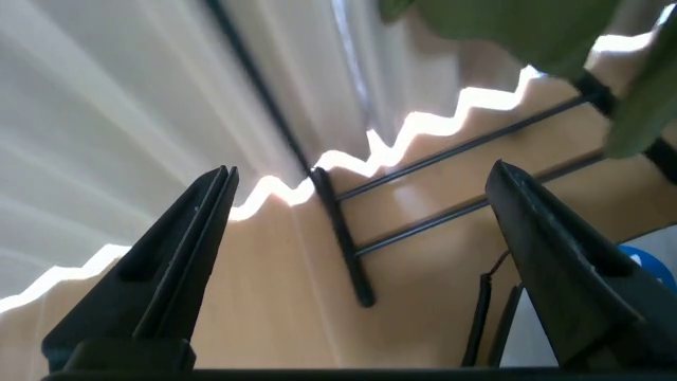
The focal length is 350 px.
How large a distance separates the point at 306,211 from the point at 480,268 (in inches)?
17.49

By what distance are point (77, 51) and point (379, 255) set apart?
0.673 m

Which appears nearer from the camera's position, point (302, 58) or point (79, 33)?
point (79, 33)

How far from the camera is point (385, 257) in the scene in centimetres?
80.4

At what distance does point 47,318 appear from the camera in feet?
3.130

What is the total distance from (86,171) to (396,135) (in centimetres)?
71.7

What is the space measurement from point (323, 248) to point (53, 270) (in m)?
0.788

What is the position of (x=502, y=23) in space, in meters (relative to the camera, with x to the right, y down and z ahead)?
(0.245, -0.240, 0.494)

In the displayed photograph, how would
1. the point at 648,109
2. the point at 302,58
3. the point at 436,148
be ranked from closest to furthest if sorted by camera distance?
the point at 648,109
the point at 302,58
the point at 436,148

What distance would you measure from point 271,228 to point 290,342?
29.3 cm

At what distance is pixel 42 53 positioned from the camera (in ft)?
1.735

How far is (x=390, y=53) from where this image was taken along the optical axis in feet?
2.303

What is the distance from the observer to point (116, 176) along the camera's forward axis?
2.529 feet

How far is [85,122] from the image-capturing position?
65.2cm

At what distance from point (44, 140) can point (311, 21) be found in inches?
21.36

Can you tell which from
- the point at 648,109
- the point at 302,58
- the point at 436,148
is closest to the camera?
the point at 648,109

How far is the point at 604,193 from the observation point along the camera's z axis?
0.752 m

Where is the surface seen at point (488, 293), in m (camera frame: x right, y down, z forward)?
(0.321, 0.216, 0.710)

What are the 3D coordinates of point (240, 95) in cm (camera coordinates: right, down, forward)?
(-17.8, -18.0, 66.0)

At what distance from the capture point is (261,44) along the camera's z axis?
0.622 metres

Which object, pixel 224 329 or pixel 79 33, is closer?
pixel 79 33

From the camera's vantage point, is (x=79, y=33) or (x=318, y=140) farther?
(x=318, y=140)

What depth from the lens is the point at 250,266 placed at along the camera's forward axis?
2.898ft
